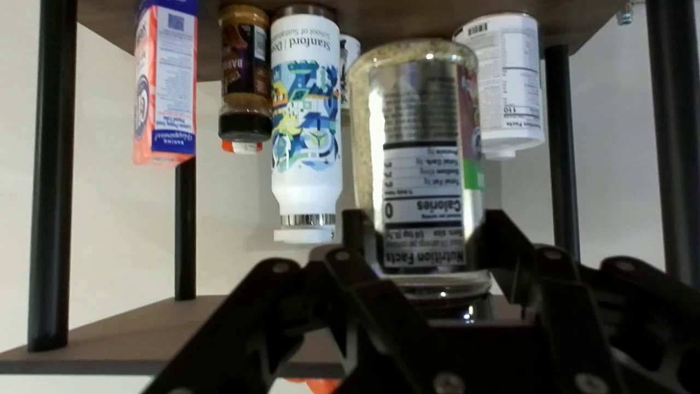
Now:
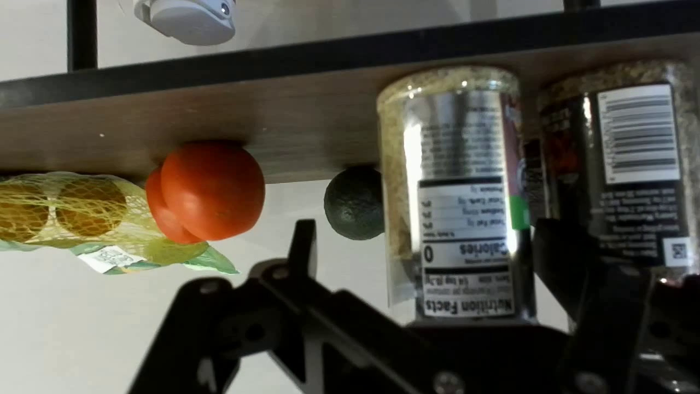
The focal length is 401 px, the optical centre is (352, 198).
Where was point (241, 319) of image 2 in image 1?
on the gripper
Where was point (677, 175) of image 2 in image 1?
out of view
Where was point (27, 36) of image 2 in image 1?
[111, 146]
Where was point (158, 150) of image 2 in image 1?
hidden
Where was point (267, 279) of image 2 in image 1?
on the gripper
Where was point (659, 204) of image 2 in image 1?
out of view
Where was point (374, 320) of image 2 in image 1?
on the gripper
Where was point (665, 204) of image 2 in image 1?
out of view
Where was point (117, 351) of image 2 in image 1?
out of view
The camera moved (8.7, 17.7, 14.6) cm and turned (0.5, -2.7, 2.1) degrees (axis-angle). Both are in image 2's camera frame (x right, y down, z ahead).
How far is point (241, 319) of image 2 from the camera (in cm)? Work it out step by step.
Match in image 1: it moves with the camera, so can't triangulate
Estimated depth: about 11.0 cm
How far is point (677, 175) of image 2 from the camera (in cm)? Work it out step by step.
Match in image 1: out of view, so can't triangulate
Estimated depth: about 13.1 cm
